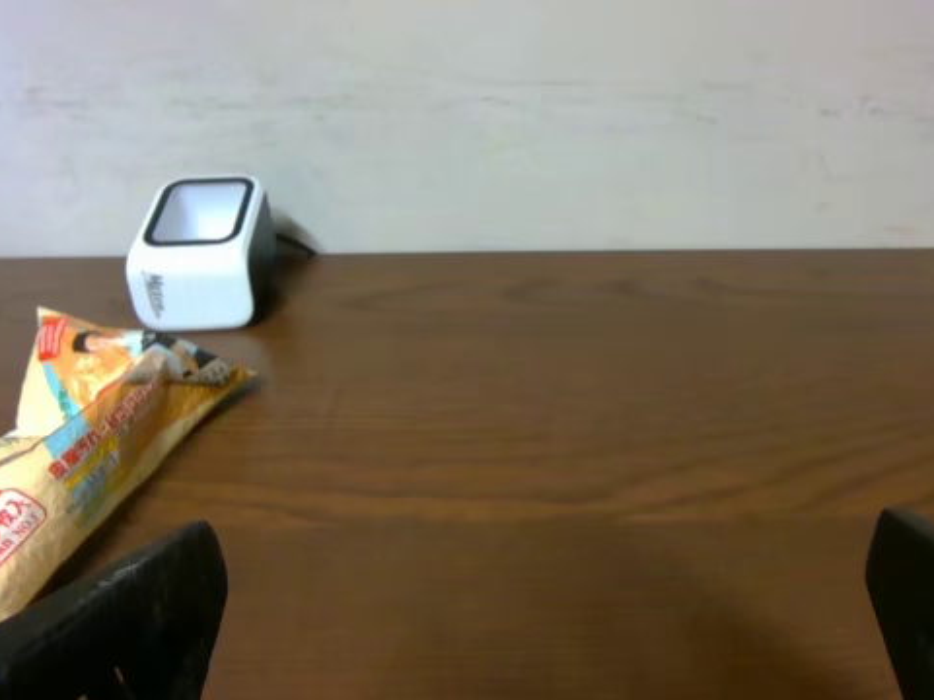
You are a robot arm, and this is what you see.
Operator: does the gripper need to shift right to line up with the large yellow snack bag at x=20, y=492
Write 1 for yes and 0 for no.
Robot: 0
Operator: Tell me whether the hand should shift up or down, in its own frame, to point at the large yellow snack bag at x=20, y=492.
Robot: down
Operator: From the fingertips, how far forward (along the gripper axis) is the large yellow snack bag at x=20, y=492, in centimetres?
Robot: 14.2 cm
